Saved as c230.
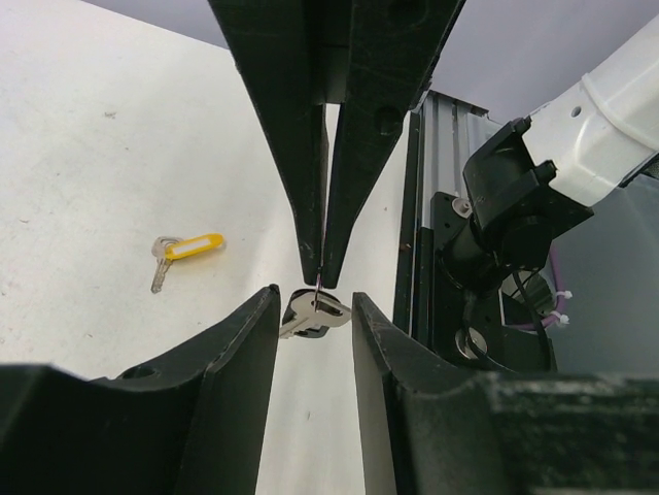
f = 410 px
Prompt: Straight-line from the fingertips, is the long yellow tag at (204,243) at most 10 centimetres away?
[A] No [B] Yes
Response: A

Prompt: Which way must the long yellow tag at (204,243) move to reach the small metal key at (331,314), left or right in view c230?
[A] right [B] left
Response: A

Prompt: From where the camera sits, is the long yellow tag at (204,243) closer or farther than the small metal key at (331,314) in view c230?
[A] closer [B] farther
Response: B

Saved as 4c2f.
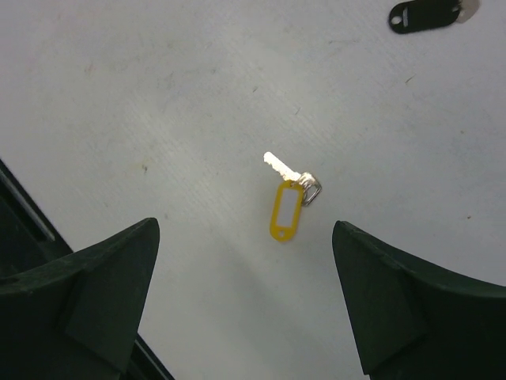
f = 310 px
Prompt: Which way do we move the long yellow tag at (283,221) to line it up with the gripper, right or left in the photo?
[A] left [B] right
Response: A

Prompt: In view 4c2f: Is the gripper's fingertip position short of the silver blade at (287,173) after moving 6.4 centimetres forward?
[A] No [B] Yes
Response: B

